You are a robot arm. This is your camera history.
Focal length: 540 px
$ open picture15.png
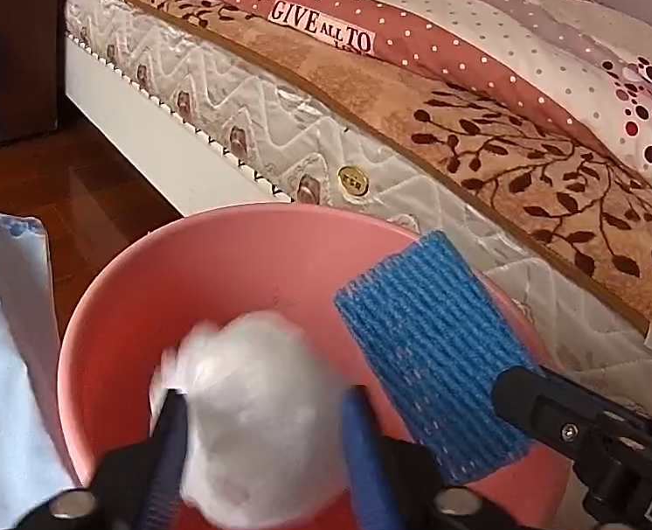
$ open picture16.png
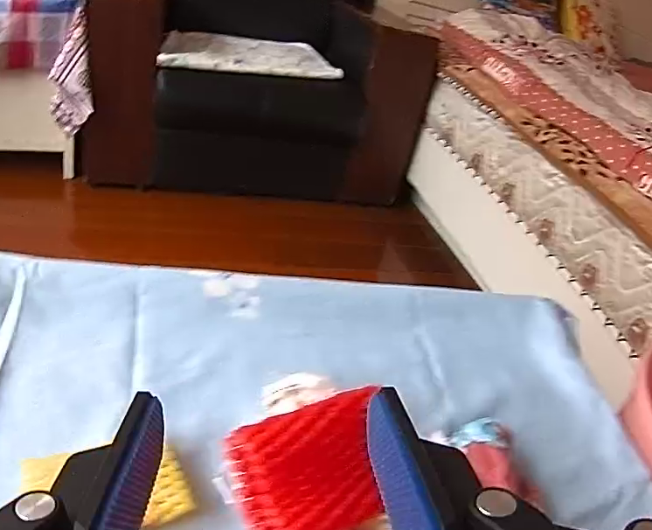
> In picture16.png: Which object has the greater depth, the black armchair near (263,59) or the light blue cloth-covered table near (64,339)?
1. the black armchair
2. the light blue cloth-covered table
1.
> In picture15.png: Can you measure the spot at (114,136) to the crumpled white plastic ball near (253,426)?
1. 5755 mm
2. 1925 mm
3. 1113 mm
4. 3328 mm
3.
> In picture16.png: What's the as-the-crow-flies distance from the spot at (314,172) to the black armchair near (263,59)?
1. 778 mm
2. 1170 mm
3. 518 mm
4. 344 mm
4.
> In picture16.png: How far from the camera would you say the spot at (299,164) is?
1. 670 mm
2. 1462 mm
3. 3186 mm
2.
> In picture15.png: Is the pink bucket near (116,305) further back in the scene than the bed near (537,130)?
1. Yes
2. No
2.
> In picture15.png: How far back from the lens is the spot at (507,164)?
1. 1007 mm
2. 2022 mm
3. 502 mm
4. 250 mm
3.
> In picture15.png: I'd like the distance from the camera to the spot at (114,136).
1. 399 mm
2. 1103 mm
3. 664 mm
2.
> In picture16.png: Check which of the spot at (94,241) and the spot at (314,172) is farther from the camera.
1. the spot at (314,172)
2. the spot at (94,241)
1.
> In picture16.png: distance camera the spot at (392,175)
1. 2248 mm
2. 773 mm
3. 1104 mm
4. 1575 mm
4.
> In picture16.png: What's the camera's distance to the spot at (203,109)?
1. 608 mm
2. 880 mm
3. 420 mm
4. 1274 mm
4.
